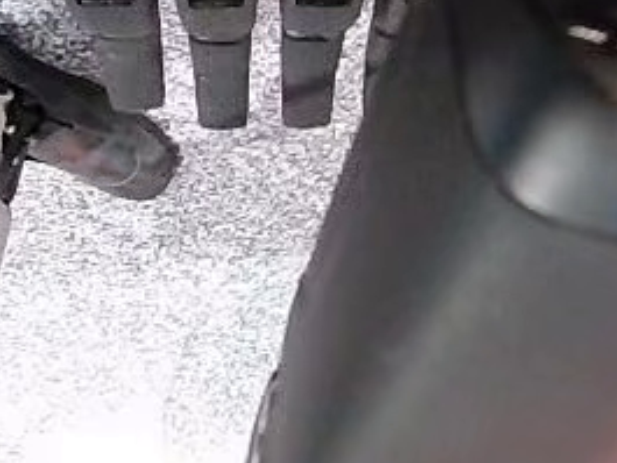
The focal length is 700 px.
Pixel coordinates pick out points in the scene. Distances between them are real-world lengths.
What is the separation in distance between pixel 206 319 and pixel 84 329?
0.114 metres

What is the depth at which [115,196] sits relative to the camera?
0.552m

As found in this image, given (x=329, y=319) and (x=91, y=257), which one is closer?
(x=329, y=319)

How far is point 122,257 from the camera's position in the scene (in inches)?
24.16

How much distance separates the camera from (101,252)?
0.609 meters

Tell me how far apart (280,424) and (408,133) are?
1.54 inches

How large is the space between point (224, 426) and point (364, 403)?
69.2 cm

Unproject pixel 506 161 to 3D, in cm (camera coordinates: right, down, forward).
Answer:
(1.2, -0.4, 4.3)

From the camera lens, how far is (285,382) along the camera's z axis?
0.076 m

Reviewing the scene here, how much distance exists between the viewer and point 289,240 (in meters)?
0.615

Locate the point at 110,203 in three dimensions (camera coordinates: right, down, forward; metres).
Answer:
(-0.168, -0.024, 0.587)

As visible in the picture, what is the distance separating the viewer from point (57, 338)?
0.656 meters

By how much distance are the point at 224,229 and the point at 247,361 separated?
0.483 feet

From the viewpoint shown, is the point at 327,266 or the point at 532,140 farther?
the point at 327,266

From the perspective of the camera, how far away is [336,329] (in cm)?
6.3

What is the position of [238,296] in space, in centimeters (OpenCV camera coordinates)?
(-6.4, 5.8, 64.3)

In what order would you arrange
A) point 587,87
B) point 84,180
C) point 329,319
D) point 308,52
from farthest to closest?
point 84,180 → point 308,52 → point 329,319 → point 587,87

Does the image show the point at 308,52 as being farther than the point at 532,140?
Yes

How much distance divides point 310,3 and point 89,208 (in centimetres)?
50.4

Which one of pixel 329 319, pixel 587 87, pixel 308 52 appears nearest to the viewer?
pixel 587 87

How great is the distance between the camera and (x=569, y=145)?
1.63 inches

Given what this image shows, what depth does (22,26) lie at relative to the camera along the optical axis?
496mm

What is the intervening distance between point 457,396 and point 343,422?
1.3 centimetres
